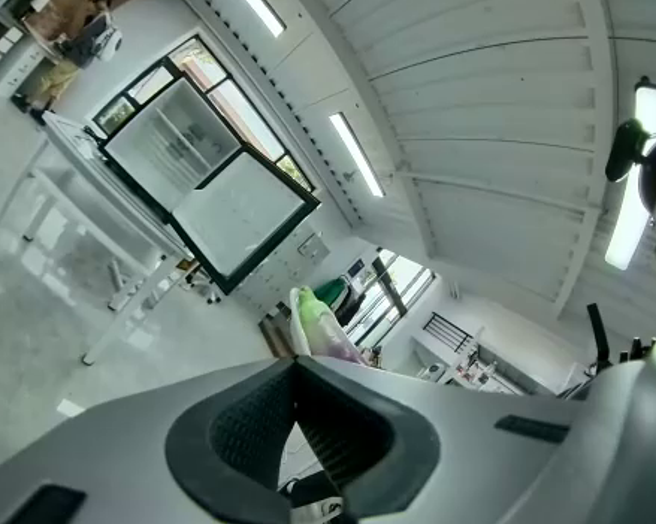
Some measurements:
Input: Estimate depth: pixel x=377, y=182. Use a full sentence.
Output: The photo places pixel x=377, y=182 at a depth of 2.80 m.
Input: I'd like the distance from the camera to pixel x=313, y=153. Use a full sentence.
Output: Pixel x=313, y=153 is at a depth of 3.93 m.
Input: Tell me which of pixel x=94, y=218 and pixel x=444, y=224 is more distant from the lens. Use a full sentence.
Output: Of pixel x=94, y=218 and pixel x=444, y=224, the camera is farther from pixel x=444, y=224.
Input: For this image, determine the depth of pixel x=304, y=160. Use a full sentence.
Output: The estimated depth of pixel x=304, y=160 from the camera is 3.97 m.
